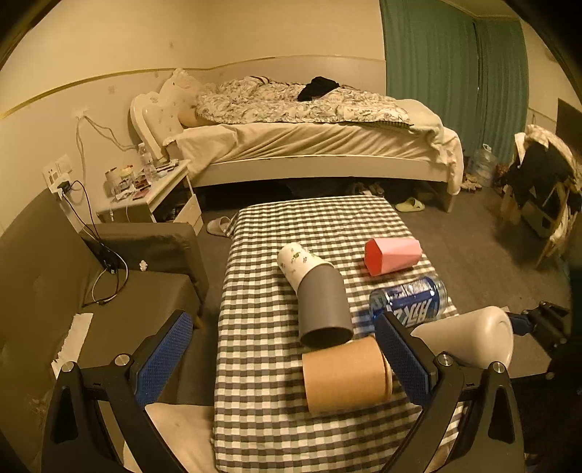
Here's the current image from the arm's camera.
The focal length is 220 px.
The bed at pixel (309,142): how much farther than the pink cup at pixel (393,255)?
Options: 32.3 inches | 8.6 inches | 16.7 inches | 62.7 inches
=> 32.3 inches
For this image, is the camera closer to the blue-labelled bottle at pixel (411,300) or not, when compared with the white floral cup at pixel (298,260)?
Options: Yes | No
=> Yes
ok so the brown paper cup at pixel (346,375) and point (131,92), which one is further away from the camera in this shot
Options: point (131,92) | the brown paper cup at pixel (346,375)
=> point (131,92)
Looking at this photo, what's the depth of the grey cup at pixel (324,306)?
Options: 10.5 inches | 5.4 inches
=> 10.5 inches
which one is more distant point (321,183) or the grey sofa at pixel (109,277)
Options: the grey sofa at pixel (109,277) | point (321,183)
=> point (321,183)
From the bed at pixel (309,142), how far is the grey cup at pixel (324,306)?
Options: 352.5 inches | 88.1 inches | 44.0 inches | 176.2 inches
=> 44.0 inches
